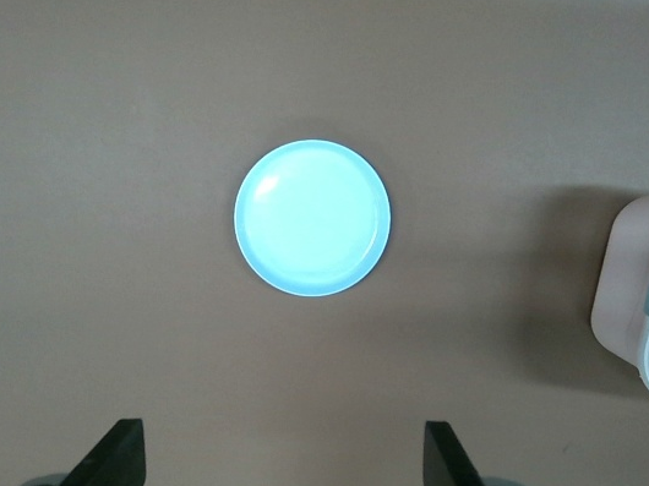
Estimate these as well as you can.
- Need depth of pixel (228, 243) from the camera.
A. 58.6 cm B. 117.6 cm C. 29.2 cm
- A
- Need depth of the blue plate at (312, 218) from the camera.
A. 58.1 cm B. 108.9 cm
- A
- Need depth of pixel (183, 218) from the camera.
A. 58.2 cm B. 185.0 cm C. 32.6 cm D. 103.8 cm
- A
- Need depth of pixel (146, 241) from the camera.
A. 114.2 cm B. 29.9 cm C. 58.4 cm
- C
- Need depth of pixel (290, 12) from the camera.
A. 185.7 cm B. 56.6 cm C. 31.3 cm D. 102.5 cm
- B
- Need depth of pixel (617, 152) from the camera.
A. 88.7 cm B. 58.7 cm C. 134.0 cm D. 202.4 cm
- B
